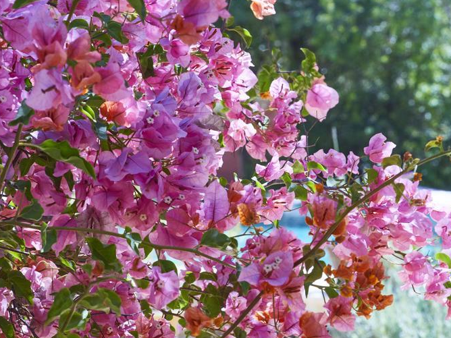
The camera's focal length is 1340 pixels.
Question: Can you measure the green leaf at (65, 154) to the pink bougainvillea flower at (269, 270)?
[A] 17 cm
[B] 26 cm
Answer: [A]

